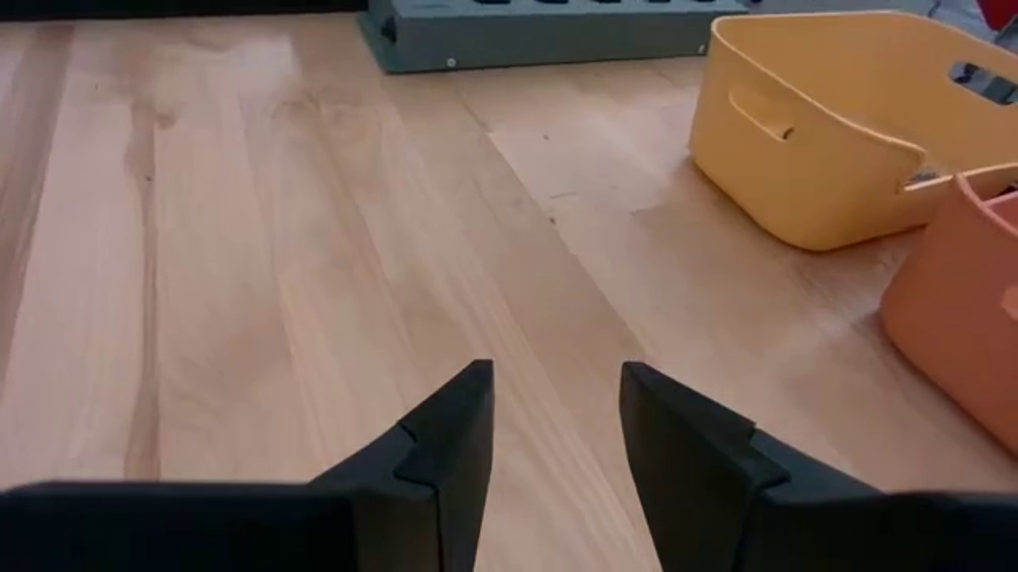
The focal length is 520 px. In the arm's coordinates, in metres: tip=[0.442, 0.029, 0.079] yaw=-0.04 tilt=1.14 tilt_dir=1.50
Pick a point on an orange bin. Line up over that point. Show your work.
Orange bin: at (948, 304)
Where the gripper would land: (528, 522)
Gap right in the image ≈ 0.170 m
Gap up in the image ≈ 0.077 m
Image right, in the arm's axes = (cos(yaw), sin(yaw)) = (cos(-0.04), sin(-0.04)) = (0.999, -0.040)
Image up, in the arm's axes = (-sin(yaw), cos(yaw)) = (0.040, 0.999)
Move = gap right × image right + gap up × image up = 0.170 × (0.999, -0.040) + 0.077 × (0.040, 0.999) = (0.173, 0.070) m
Goal = tip + move = (0.442, 0.029) + (0.173, 0.070) = (0.615, 0.099) m
Distance to move = √(0.173² + 0.070²) = 0.187 m
Lined up before moving (within 0.02 m)? 0.187 ≥ 0.02, so no
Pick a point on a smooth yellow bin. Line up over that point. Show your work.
Smooth yellow bin: at (835, 118)
Where the gripper would land: (528, 522)
Gap right in the image ≈ 0.133 m
Gap up in the image ≈ 0.148 m
Image right, in the arm's axes = (cos(yaw), sin(yaw)) = (cos(-0.04), sin(-0.04)) = (0.999, -0.040)
Image up, in the arm's axes = (-sin(yaw), cos(yaw)) = (0.040, 0.999)
Move = gap right × image right + gap up × image up = 0.133 × (0.999, -0.040) + 0.148 × (0.040, 0.999) = (0.139, 0.143) m
Goal = tip + move = (0.442, 0.029) + (0.139, 0.143) = (0.581, 0.172) m
Distance to move = √(0.139² + 0.143²) = 0.199 m
Lined up before moving (within 0.02 m)? 0.199 ≥ 0.02, so no
